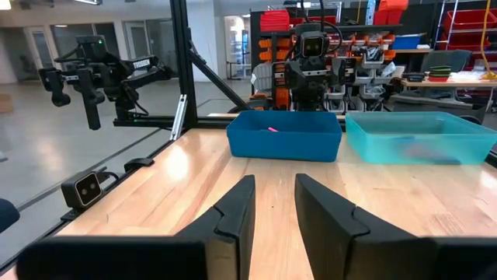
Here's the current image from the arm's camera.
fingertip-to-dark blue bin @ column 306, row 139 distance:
0.437m
